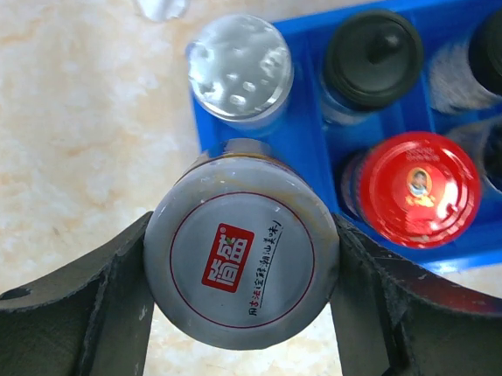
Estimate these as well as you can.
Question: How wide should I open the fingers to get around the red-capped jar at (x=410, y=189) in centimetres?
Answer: 6.8 cm

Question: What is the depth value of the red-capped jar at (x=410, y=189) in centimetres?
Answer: 20.9 cm

